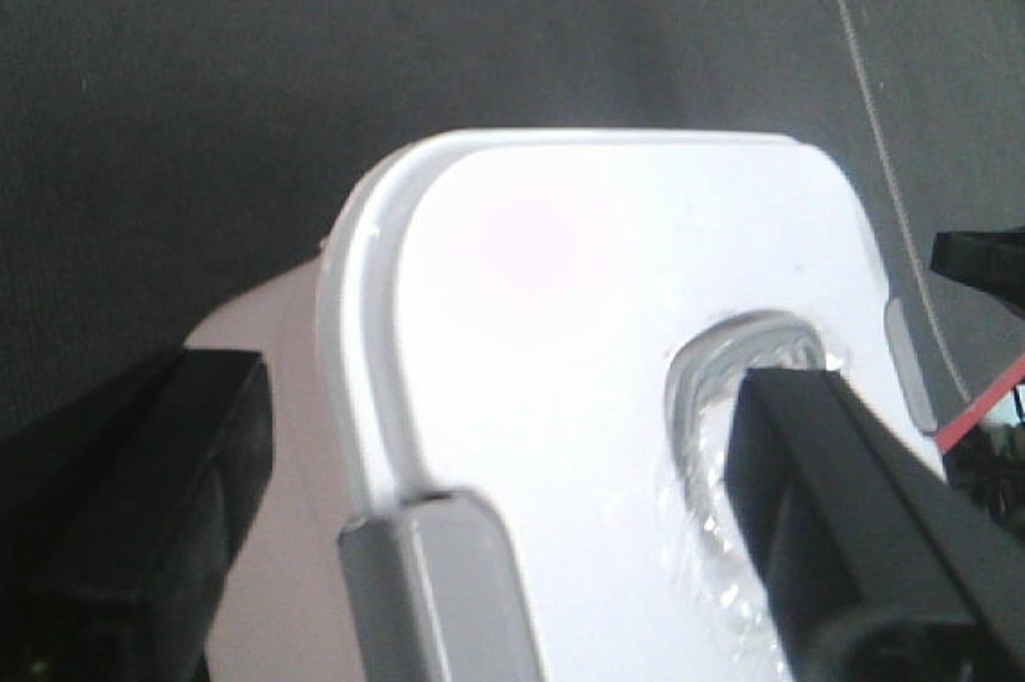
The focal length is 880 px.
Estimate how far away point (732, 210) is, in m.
0.324
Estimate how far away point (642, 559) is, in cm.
23.4
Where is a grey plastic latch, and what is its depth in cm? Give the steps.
Location: (429, 570)
Edge pixels: (357, 629), (520, 591)
Size in the image = √((520 - 357)² + (629 - 591)²) = 167 px
Physical size ≈ 3.7 cm
Distance from the camera = focal length · physical size / size in the image = 880 · 3.7 / 167 = 19.5 cm
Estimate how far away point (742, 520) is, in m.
0.105
